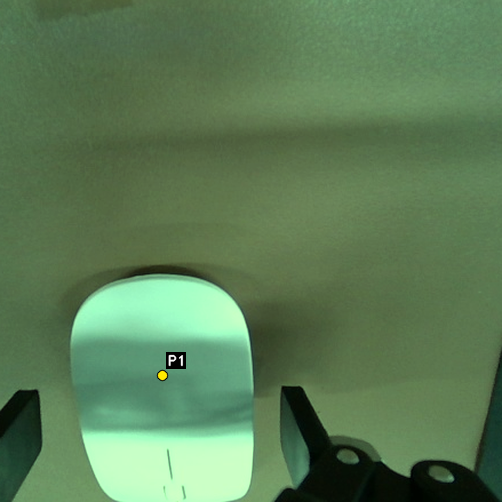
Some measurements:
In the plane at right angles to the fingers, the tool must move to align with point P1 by 0.1 centimeters to the right and 1.6 centimeters up.
